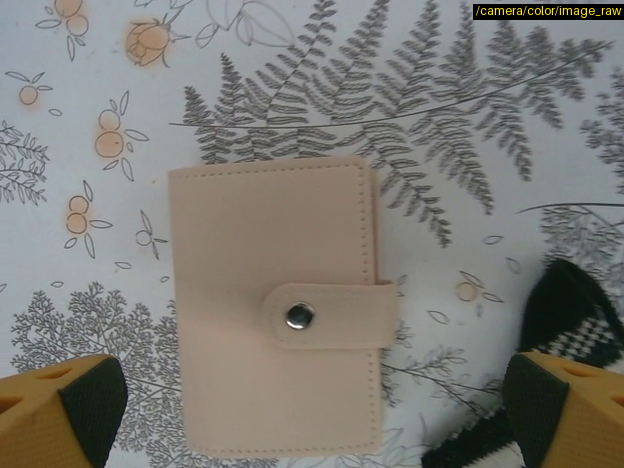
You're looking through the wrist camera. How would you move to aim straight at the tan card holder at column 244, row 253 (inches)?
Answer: 0.9 inches to the left, 0.3 inches up
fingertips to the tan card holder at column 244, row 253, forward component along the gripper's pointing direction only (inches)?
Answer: 1.7 inches
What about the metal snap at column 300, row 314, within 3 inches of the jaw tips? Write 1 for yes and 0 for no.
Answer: 1
